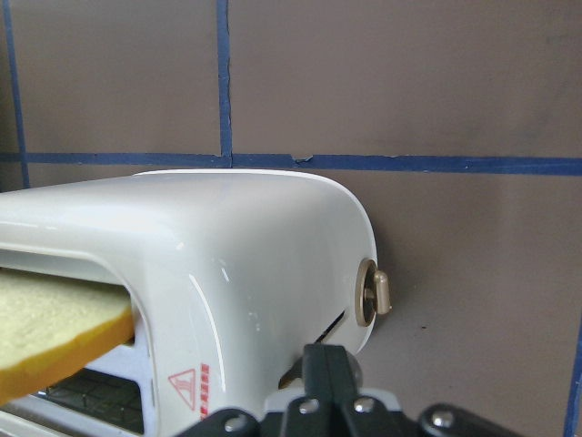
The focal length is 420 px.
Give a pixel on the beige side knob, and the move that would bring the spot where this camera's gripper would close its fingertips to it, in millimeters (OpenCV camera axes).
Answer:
(373, 294), offset (34, -15, 83)

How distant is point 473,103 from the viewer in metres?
0.245

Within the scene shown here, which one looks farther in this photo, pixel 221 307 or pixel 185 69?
pixel 185 69

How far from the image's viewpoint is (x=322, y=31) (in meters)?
0.274

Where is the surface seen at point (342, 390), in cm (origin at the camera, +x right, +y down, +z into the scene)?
(1.4, 5.1, 12.4)

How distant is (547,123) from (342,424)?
0.205m

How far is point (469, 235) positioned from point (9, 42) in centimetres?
44.3

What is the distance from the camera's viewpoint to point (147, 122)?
34.6cm

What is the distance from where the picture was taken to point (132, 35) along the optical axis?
0.336m

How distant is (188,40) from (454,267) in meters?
0.250

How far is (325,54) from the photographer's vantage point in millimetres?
276

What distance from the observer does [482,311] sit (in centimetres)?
26.3

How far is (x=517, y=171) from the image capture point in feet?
0.793

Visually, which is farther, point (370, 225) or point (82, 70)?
point (82, 70)

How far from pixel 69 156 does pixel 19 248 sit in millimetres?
244

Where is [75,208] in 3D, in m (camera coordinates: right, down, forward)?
(-0.093, -0.003, 0.177)

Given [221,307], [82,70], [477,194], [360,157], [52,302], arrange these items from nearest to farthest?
[221,307]
[52,302]
[477,194]
[360,157]
[82,70]

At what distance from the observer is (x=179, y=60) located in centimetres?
32.2
